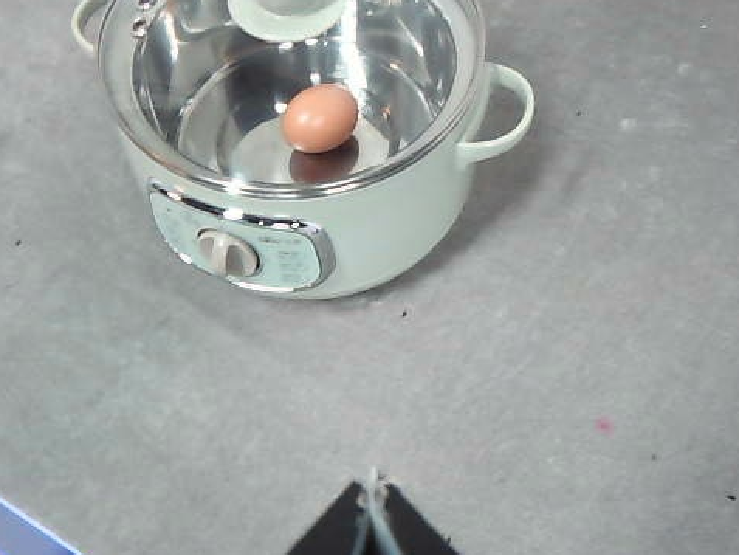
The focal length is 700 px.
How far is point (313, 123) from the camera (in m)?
0.480
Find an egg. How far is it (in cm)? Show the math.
Pixel: (323, 112)
Edges: (282, 119), (357, 119)
Size in the image = 357 - 282 = 75 px
True size ≈ 5.2 cm
Depth = focal length · true size / size in the image = 700 · 5.2 / 75 = 48.5 cm
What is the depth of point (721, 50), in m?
0.605
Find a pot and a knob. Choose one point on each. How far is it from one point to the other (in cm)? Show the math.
Pot: pixel (278, 220), depth ≈ 40.3 cm
Knob: pixel (230, 256), depth ≈ 42.4 cm
Gap across the image ≈ 3.7 cm
Depth gap = 42.4 - 40.3 = 2.1 cm
Total distance = √(gap across the image² + depth gap²) = √(3.7² + 2.1²) = 4.3 cm
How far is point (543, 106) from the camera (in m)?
0.584
